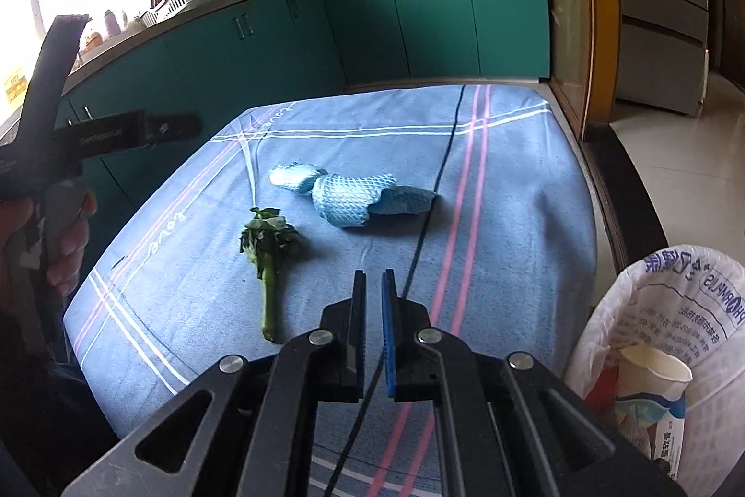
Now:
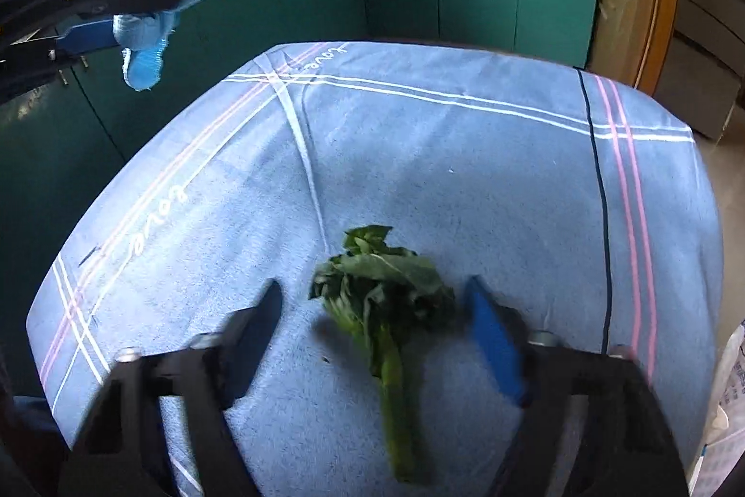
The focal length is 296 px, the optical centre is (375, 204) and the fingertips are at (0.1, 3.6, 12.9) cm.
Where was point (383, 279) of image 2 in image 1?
[263, 228]
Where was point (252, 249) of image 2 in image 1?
[219, 237]
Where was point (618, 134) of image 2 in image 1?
[475, 126]
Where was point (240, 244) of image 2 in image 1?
[213, 236]
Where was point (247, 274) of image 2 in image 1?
[215, 249]
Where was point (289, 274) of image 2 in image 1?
[235, 245]
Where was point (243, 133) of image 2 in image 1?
[219, 176]
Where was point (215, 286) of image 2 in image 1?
[197, 259]
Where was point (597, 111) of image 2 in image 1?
[464, 115]
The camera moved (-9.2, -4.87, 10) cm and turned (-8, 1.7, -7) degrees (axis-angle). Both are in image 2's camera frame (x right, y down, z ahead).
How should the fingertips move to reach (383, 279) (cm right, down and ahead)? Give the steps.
Match in image 1: (263, 228)
Lens distortion: too large to triangulate
Depth by eye ≈ 10.6 cm
Right of the camera = (x - centre x) · depth / focal length = (383 - 375) · 10.6 / 296 = 0.3 cm
Down from the camera = (y - centre y) · depth / focal length = (279 - 204) · 10.6 / 296 = 2.7 cm
Offset = (right, down, depth) - fingertips = (0.3, 2.7, 10.6) - (0.1, 3.6, 12.9) = (0.2, -0.9, -2.3) cm
Between the fingers? maybe
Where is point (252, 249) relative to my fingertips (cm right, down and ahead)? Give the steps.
Match in image 1: (219, 237)
Lens distortion: large, but it mostly cancels out here
With the camera's turn undone = (219, 237) rotated by (8, -1.7, 7) degrees = (207, 176)
Shift in y = 176 - 249 = -73 px
Pixels from centre = 176 - 204 = -28 px
Depth = (focal length · move down - pixels from centre · move ahead) / shift = (296 · (-4.87) - (-28) · 10) / (-73) = (-1441.52 - (-280)) / (-73) = -1161.52 / (-73) = 15.9 cm
Right of the camera ≈ -7.1 cm
Down from the camera ≈ 2.6 cm
Offset = (right, down, depth) - fingertips = (-7.1, 2.6, 15.9) - (0.1, 3.6, 12.9) = (-7.2, -1.0, 3.0) cm
Between the fingers? no
